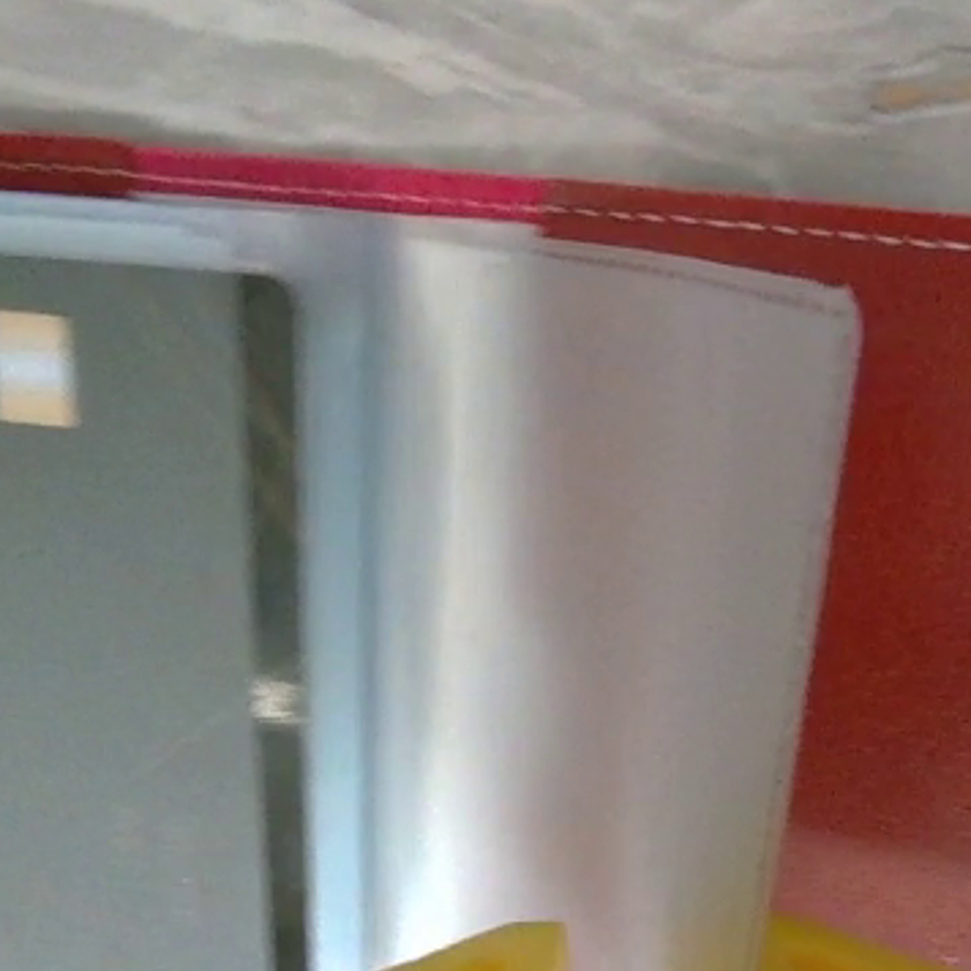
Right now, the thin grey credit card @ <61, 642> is 2.8 in from the gripper tips.
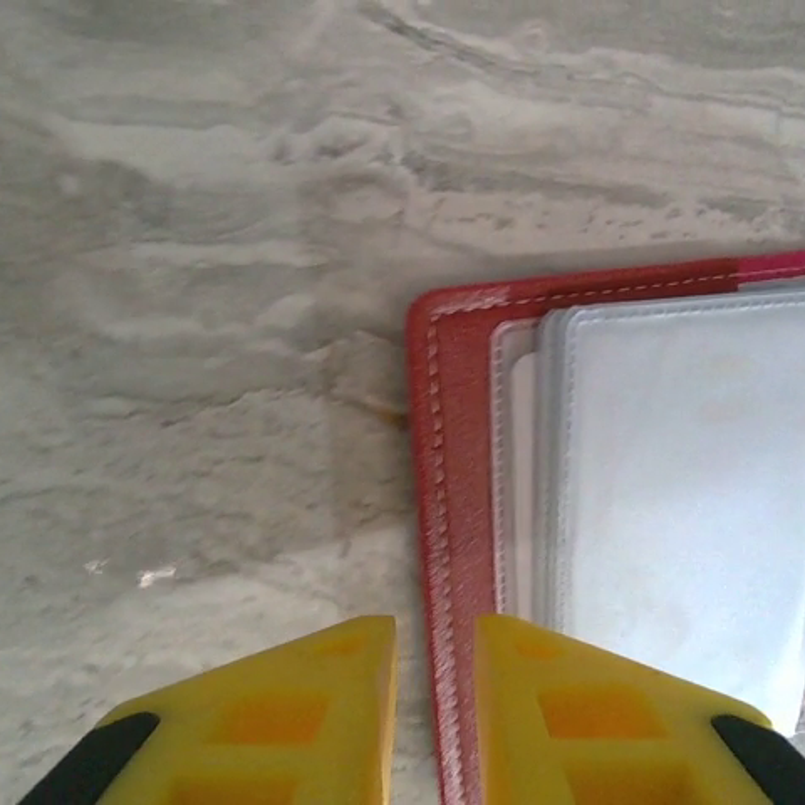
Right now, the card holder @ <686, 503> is 2.0 in from the gripper tips.
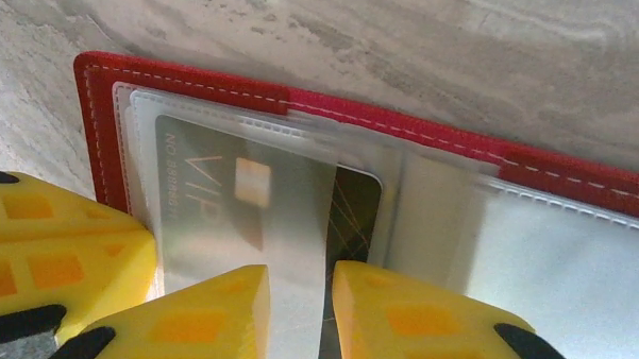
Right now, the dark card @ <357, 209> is 0.9 in from the gripper tips.
